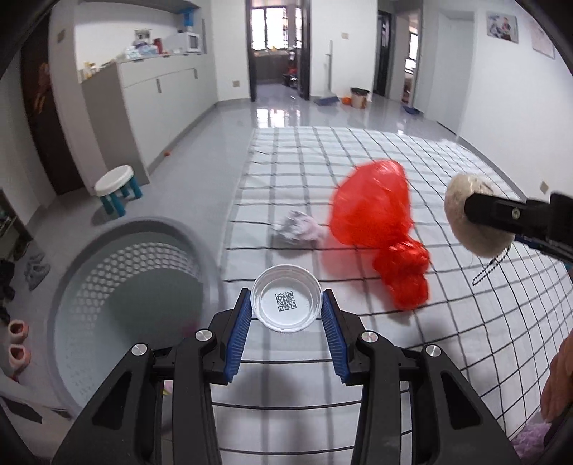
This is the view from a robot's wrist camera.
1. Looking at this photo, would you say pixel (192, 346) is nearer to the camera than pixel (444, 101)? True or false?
true
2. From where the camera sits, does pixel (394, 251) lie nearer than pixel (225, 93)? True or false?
true
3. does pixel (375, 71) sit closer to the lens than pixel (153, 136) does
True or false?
false
